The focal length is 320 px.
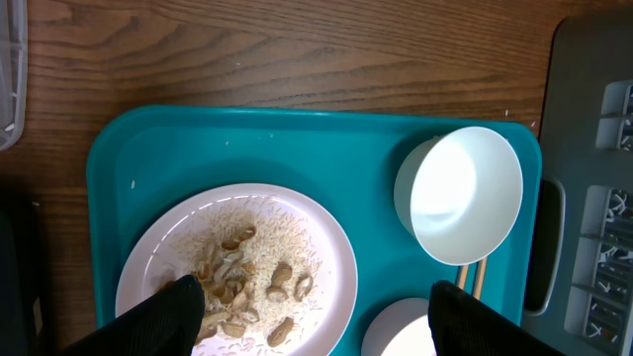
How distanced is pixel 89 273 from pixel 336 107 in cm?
23.1

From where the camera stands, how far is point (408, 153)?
0.985 ft

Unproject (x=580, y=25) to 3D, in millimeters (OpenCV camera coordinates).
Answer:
(262, -153, 317)

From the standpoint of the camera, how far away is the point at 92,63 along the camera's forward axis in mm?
218

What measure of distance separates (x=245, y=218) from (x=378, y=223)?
0.12m

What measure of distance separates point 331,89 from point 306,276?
0.16m

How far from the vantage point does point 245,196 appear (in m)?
0.25

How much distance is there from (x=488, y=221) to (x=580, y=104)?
15.0 cm

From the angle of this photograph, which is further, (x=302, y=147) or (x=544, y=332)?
(x=544, y=332)

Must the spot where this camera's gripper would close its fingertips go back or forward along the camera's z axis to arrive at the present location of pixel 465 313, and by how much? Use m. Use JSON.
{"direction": "back", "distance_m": 0.019}

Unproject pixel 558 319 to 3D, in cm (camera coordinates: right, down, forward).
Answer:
(25.6, 15.0, 33.8)

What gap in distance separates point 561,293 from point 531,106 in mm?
200

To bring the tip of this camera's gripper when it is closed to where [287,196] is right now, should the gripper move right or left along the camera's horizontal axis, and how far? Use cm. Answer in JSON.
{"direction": "left", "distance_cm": 2.3}

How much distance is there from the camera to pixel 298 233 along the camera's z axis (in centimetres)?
26.6

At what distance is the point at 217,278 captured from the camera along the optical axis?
0.24 m

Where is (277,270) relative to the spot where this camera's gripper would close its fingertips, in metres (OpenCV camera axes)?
(-0.031, 0.039, 0.162)

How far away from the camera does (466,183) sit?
32.0cm

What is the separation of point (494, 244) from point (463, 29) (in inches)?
7.98

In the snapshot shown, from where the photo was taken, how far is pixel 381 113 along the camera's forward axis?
0.945 feet

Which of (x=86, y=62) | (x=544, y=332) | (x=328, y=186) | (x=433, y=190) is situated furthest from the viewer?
(x=544, y=332)

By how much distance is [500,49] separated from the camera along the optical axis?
31.8cm

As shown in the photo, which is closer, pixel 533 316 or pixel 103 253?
pixel 103 253

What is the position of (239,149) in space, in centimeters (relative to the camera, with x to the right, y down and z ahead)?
(-6.1, -2.3, 25.3)

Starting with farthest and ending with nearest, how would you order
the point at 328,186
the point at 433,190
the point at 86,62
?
the point at 433,190 → the point at 328,186 → the point at 86,62

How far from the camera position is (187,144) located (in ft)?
0.79

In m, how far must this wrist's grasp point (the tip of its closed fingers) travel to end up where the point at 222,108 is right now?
0.17

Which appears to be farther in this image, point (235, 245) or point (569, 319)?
point (569, 319)
